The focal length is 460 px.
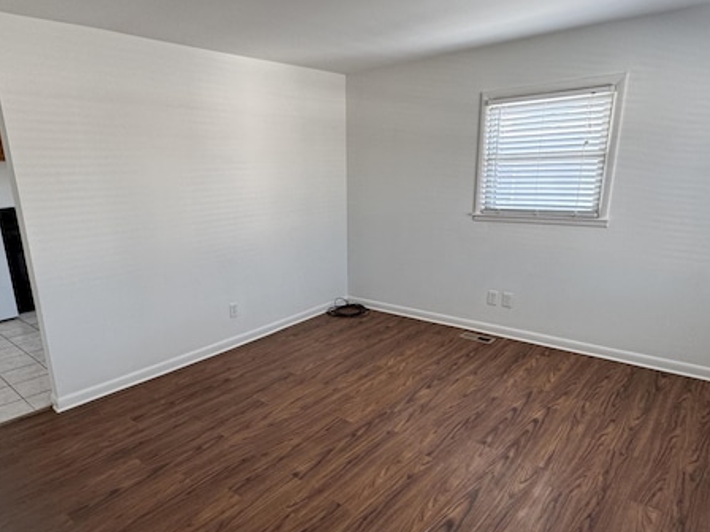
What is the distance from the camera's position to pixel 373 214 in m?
4.75

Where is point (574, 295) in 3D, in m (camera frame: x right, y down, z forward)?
(1.69, 0.25, 3.79)

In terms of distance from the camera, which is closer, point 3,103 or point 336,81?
point 3,103

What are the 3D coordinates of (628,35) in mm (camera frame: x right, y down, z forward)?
(1753, -1487, 3323)

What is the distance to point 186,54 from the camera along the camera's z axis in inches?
128

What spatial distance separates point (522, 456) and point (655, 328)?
173 cm

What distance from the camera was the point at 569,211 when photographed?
371 centimetres

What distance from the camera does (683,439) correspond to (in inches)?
104

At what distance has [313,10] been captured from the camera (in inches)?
104

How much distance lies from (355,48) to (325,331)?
2.38 meters

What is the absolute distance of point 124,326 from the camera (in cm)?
307

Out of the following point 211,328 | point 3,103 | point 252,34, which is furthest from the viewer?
point 211,328

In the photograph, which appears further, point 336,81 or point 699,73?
point 336,81

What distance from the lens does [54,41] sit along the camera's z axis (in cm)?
256

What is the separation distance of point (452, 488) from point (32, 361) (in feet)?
11.4

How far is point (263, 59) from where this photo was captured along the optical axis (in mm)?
3814

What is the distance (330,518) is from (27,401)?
92.4 inches

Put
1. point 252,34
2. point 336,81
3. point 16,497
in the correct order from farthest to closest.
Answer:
point 336,81
point 252,34
point 16,497

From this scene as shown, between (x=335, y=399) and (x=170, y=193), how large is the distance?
1.90 meters

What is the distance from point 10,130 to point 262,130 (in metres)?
1.92

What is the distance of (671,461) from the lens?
7.97 feet

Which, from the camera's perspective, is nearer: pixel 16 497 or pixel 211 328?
pixel 16 497

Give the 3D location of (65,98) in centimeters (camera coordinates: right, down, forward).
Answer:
(-173, -100, 263)
